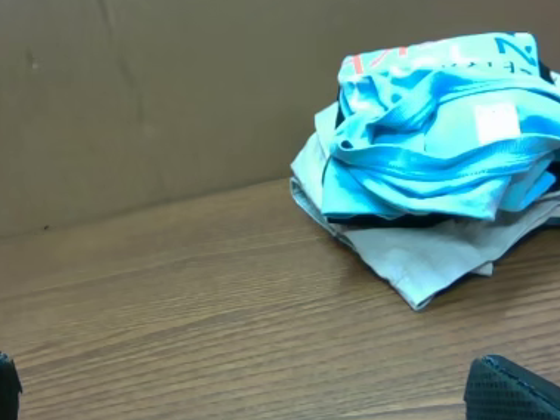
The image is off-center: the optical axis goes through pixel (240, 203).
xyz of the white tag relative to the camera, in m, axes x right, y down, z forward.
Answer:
0.176, -0.060, 0.327
